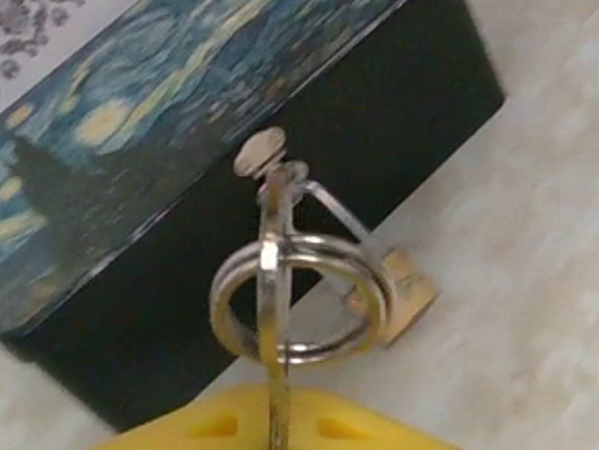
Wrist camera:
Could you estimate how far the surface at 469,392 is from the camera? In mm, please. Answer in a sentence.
I'd say 303 millimetres.

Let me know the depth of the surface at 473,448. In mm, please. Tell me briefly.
288 millimetres.

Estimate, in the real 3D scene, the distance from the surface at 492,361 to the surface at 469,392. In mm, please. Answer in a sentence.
They're about 14 millimetres apart.

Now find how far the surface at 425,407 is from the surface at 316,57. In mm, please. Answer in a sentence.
It's about 142 millimetres.

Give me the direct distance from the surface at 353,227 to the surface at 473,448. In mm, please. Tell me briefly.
Roughly 96 millimetres in a straight line.

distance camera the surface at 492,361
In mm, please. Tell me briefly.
306 millimetres.

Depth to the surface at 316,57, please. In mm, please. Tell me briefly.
Looks like 330 millimetres.

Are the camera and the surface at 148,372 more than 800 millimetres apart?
No.

